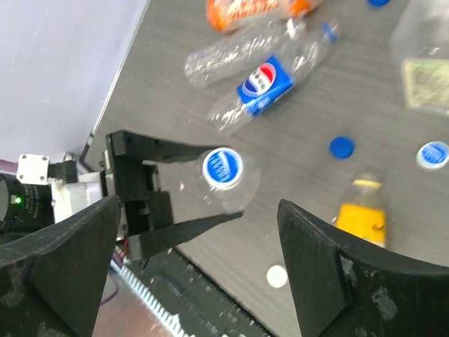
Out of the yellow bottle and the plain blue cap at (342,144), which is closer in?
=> yellow bottle
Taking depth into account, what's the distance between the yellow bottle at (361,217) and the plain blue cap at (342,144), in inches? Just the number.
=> 4.2
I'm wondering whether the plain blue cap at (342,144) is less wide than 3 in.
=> yes
